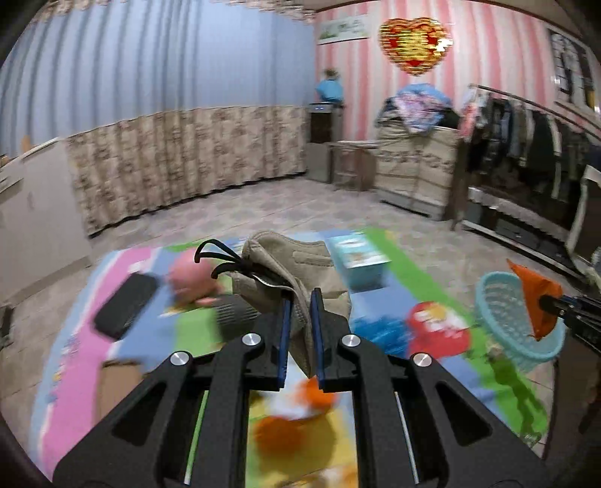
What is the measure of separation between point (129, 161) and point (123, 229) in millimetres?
623

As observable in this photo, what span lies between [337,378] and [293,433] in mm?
179

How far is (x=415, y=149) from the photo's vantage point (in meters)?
1.811

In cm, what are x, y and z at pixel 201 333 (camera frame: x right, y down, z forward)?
(-13.9, 13.3, 28.8)

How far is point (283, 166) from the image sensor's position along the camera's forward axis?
114.91 inches

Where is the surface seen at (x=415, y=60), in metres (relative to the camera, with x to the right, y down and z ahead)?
(1.270, -1.962, 1.749)

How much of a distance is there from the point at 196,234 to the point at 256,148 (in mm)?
1462

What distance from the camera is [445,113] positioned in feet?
5.347

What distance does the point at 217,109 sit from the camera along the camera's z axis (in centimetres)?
205.3

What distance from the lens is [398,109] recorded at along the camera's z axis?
5.747 ft

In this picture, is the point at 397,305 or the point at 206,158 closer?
the point at 397,305

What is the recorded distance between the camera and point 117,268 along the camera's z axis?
0.388 meters

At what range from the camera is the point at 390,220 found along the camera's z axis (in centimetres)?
188.9

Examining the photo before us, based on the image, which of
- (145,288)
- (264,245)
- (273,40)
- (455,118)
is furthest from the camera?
(273,40)

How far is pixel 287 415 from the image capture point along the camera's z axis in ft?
0.591

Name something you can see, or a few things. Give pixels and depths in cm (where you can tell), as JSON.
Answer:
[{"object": "orange bag", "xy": [537, 297]}, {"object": "basket", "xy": [500, 308]}, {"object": "colourful mat", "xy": [71, 338]}, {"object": "pink toy", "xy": [192, 274], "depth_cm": 32.2}, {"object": "black case", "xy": [126, 304], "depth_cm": 29.7}, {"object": "beige cloth bag", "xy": [286, 263]}]

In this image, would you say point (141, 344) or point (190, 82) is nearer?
point (141, 344)

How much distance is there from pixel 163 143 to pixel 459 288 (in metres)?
2.584
